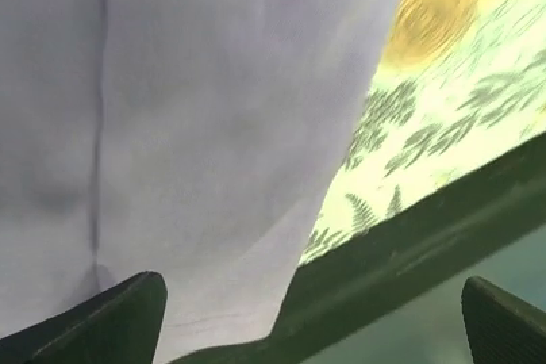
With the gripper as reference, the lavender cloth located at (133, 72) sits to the left.
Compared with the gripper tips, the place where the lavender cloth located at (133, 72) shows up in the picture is higher.
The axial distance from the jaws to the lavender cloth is 1.5 inches.
